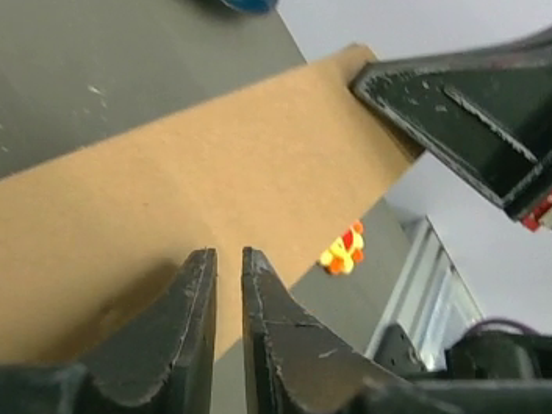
Work out whether point (x=283, y=138) or point (x=53, y=213) is the more distant one. Tell me briefly.
From the camera's viewpoint, the farther of point (x=283, y=138) and point (x=53, y=213) is point (x=283, y=138).

Work out whether point (x=193, y=271) or point (x=16, y=17) is the more distant one. Tell me briefly.
From the camera's viewpoint, the farther of point (x=193, y=271) and point (x=16, y=17) is point (x=16, y=17).

Work out whether point (x=8, y=358) or point (x=488, y=0) is the more distant one. Tell me briefly.
From the camera's viewpoint, the farther of point (x=8, y=358) and point (x=488, y=0) is point (x=488, y=0).

